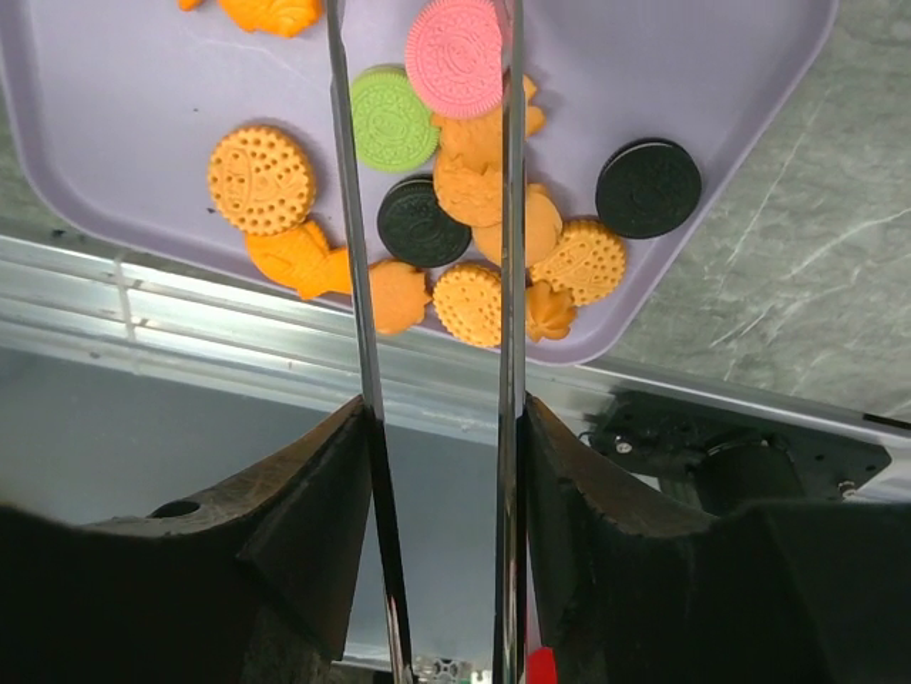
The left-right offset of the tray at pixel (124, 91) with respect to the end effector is 15 cm left.
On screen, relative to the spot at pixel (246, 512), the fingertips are higher.
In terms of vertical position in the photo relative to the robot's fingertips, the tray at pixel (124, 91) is further up.
